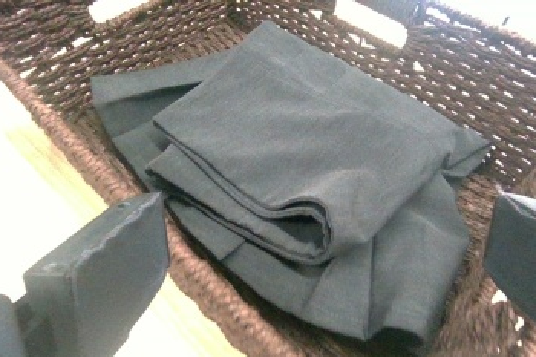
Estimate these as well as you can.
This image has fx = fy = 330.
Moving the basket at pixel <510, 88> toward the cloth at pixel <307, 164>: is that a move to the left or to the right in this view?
left
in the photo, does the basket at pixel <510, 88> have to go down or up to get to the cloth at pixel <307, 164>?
down
